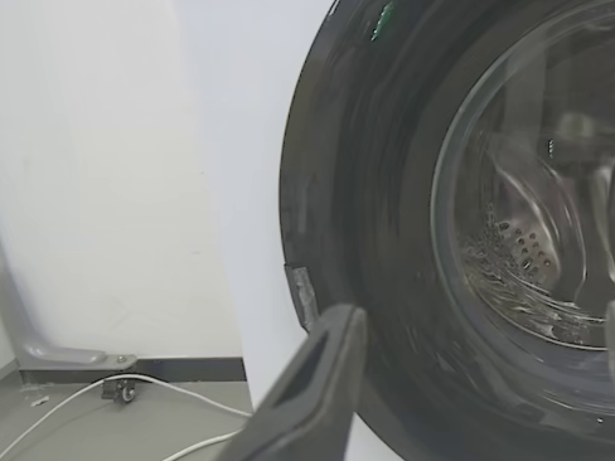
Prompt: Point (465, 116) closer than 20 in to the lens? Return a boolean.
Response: True

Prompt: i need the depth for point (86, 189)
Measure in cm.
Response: 118.6

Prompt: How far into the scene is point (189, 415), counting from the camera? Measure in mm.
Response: 1160

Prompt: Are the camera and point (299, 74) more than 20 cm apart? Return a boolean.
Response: True

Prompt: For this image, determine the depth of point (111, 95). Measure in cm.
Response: 111.2

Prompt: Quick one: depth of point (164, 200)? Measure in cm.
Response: 115.1

